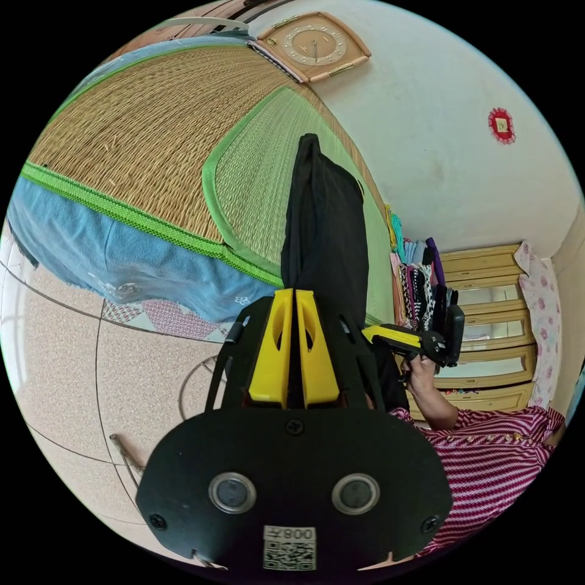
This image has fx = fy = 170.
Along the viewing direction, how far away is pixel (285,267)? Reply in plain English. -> It's about 12.6 inches away.
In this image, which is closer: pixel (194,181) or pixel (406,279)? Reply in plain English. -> Pixel (194,181) is closer to the camera.
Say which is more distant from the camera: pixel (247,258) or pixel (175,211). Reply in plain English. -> Farther: pixel (247,258)
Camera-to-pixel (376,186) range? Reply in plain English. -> Pixel (376,186) sits about 63.2 inches away.
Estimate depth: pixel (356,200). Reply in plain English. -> It's roughly 26.5 inches from the lens.
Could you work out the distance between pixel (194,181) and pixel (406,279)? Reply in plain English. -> About 63.8 inches, straight-line.
